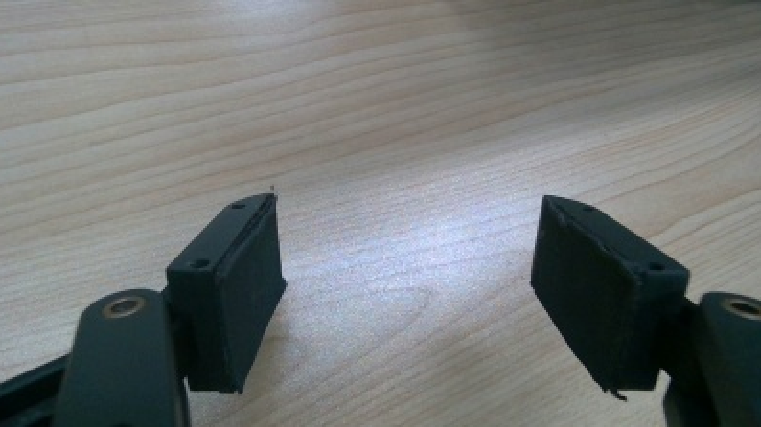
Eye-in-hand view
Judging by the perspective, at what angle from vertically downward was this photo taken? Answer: 32 degrees
